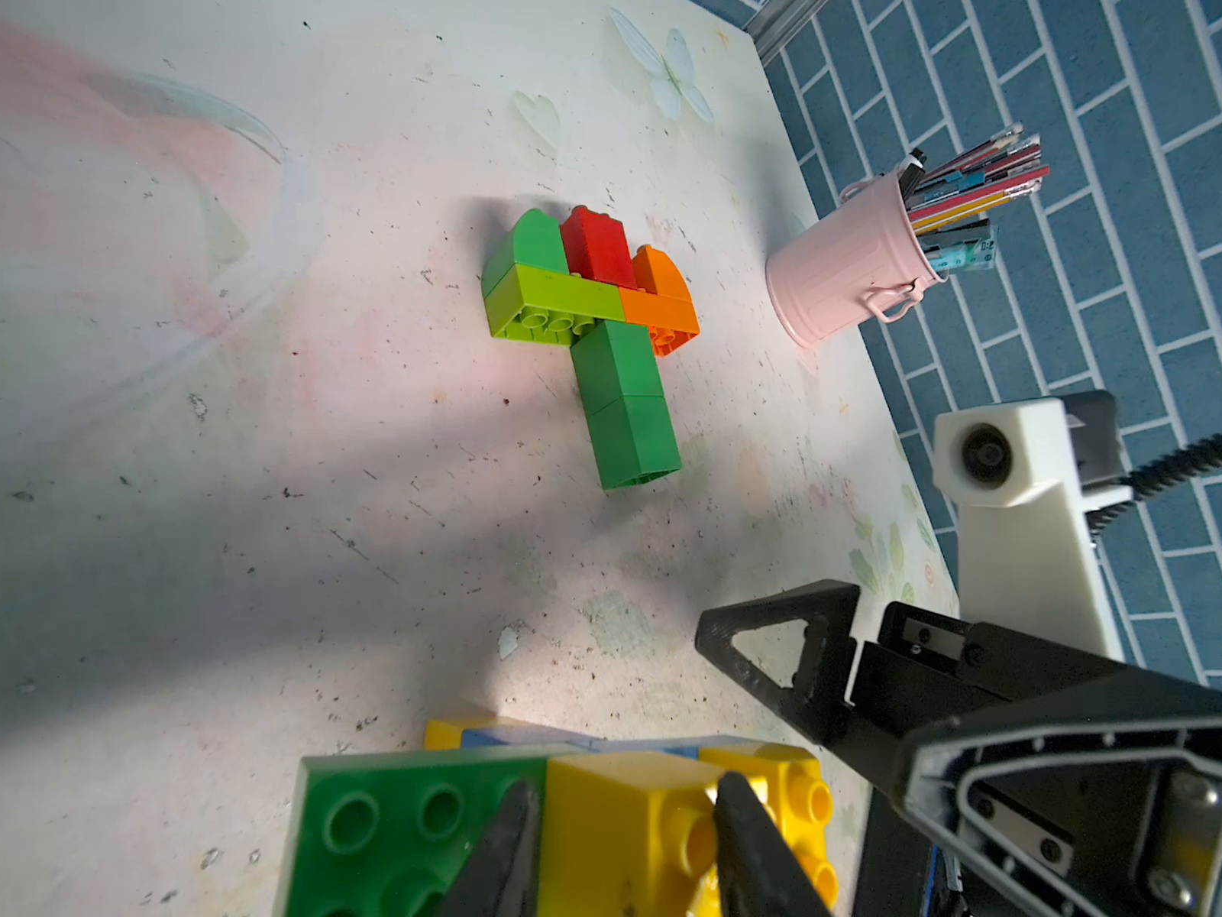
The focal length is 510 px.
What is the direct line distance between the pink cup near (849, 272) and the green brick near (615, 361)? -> 0.265m
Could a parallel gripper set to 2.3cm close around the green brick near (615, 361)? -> Nope
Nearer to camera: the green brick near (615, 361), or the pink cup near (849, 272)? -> The green brick
